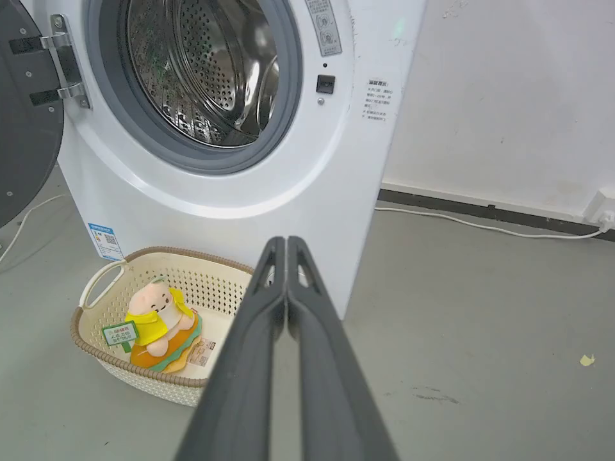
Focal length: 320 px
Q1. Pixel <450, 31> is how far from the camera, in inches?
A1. 30.3 in.

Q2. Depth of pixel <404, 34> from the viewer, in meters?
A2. 0.342 m.

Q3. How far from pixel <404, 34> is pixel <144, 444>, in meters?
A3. 0.672 m.

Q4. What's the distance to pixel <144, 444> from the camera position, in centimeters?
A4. 47.3 cm.

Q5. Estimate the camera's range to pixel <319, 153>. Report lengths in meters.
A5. 0.463 m.

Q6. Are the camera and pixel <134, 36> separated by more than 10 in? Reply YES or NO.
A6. YES.

